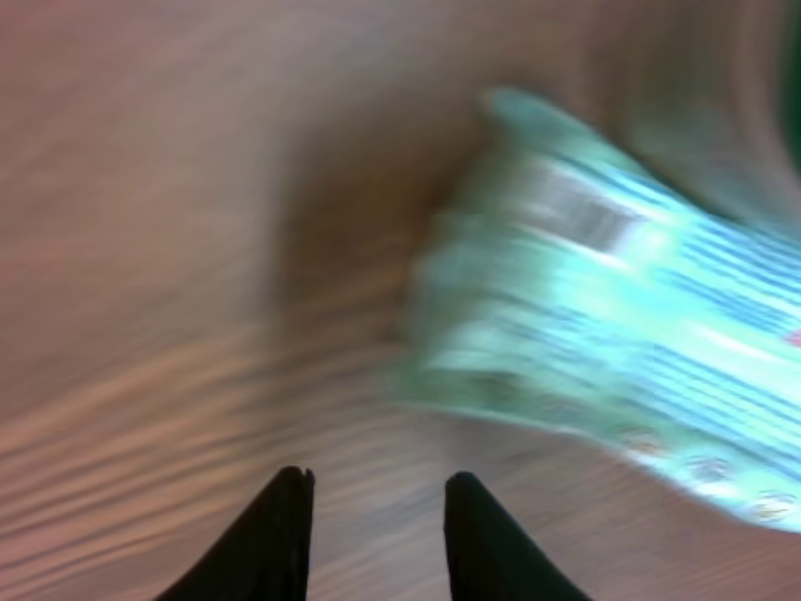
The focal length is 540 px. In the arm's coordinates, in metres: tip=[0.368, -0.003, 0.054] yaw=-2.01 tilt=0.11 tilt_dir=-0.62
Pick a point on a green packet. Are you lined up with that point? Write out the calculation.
Green packet: at (733, 366)
Where the gripper would land: (378, 352)
Offset right in the picture ≈ 0.093 m
Offset up in the picture ≈ 0.002 m
Picture right, in the arm's axes = (cos(yaw), sin(yaw)) = (cos(-2.01), sin(-2.01)) = (-0.425, -0.905)
Picture up, in the arm's axes = (-sin(yaw), cos(yaw)) = (0.905, -0.425)
Move = offset right × picture right + offset up × picture up = 0.093 × (-0.425, -0.905) + 0.002 × (0.905, -0.425) = (-0.038, -0.085) m
Target = tip + move = (0.368, -0.003) + (-0.038, -0.085) = (0.330, -0.088) m
Distance to move = √((-0.038)² + (-0.085)²) = 0.093 m
Lined up (within 0.02 m)? 0.093 ≥ 0.02, so no
